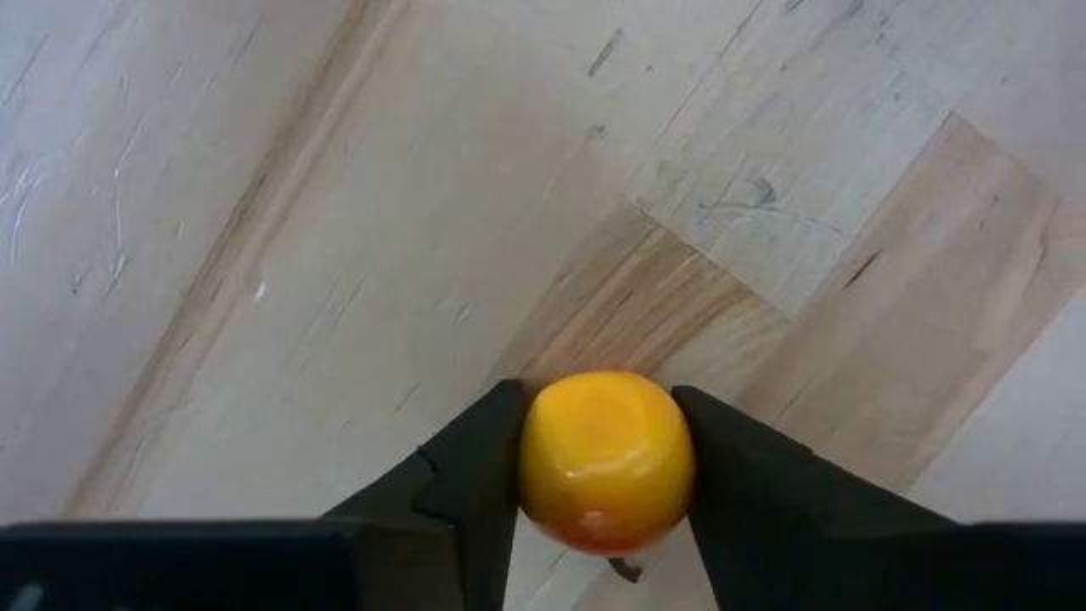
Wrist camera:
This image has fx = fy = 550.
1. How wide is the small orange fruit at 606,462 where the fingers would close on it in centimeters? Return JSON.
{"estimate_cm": 2.7}
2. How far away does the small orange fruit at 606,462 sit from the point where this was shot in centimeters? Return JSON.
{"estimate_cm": 7.8}
